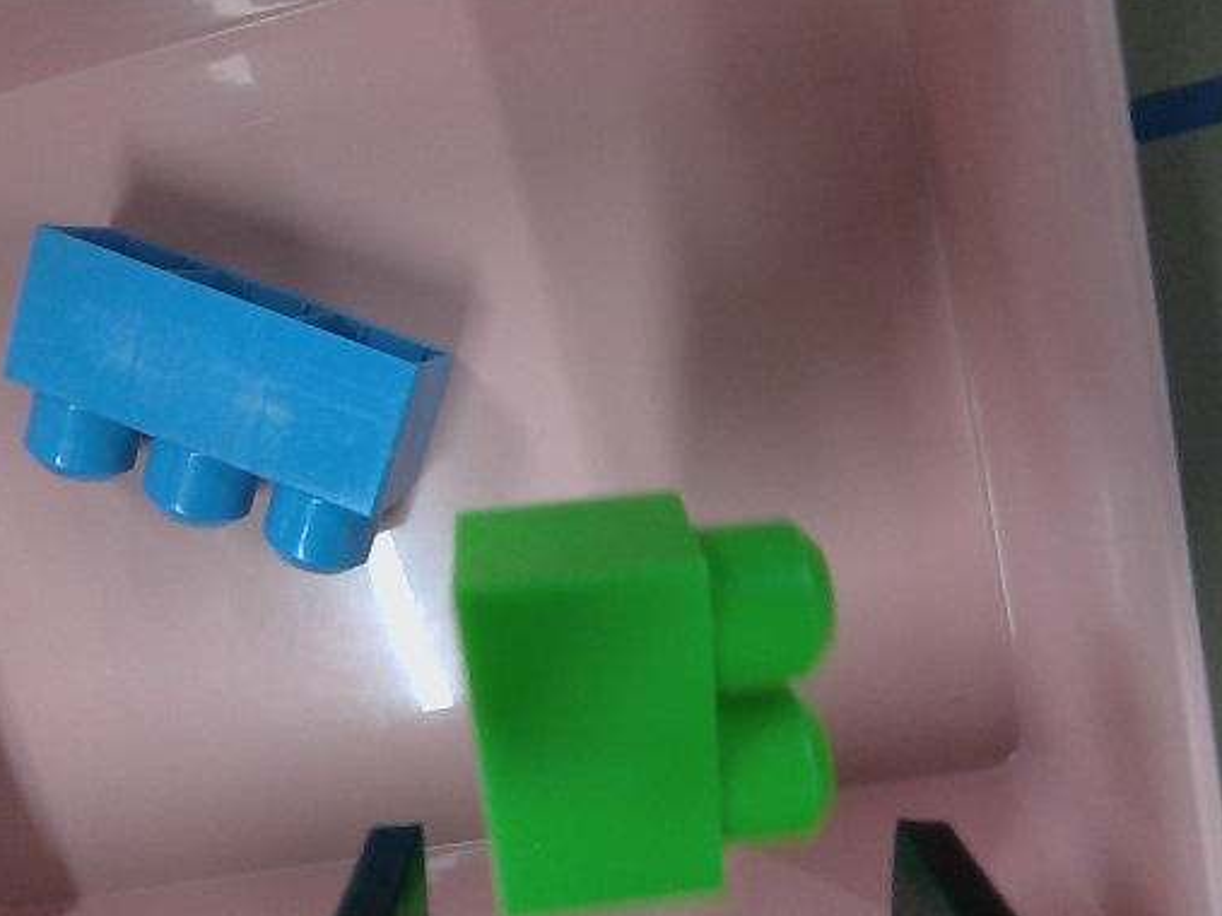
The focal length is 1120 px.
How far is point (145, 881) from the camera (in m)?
0.326
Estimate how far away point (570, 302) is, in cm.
27.7
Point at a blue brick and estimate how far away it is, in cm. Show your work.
Location: (249, 386)
Opposite edges: (14, 327), (415, 474)
Size in the image = √((415 − 14)² + (474 − 327)²) = 427 px
Actual size ≈ 9.8 cm
Depth = focal length × actual size ÷ size in the image = 1120 × 9.8 ÷ 427 = 25.7 cm
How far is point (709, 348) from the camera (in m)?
0.275
